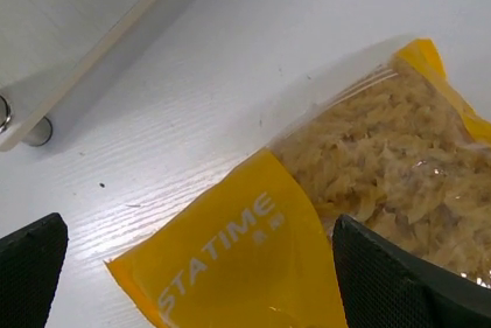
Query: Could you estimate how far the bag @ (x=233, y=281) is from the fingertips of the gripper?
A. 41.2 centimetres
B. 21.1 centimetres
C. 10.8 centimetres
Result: C
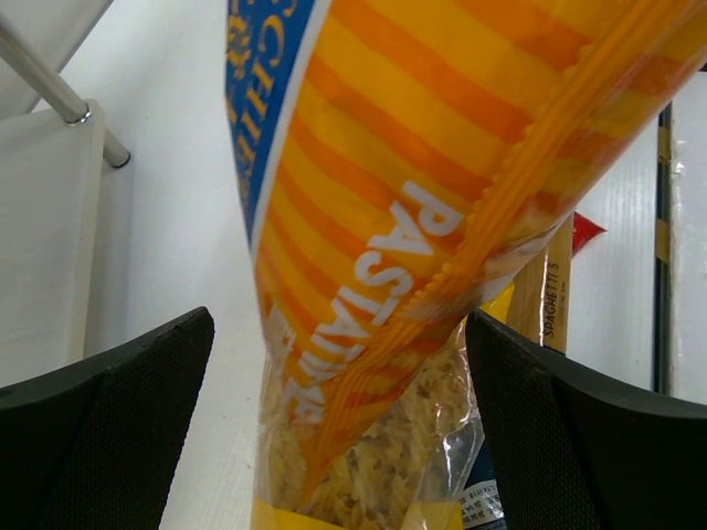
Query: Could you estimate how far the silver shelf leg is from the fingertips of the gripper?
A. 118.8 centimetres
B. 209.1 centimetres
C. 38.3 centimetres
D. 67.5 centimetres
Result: C
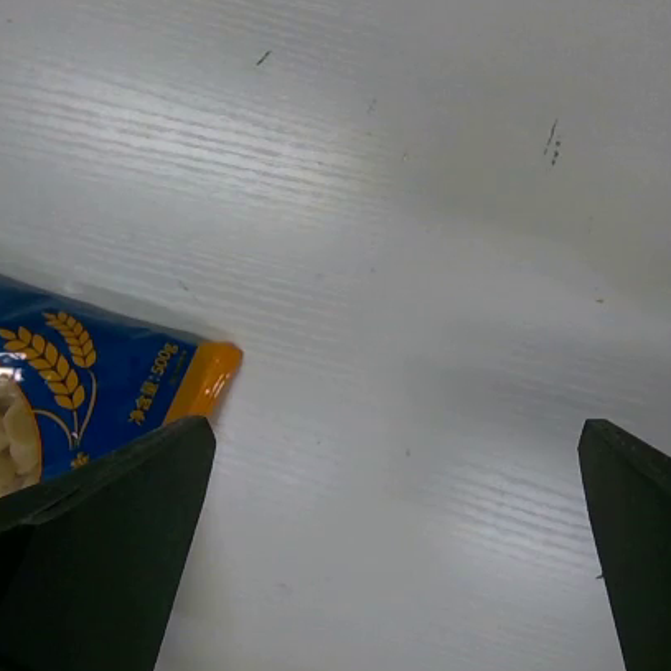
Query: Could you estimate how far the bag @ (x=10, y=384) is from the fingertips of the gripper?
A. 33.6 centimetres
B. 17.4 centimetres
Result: B
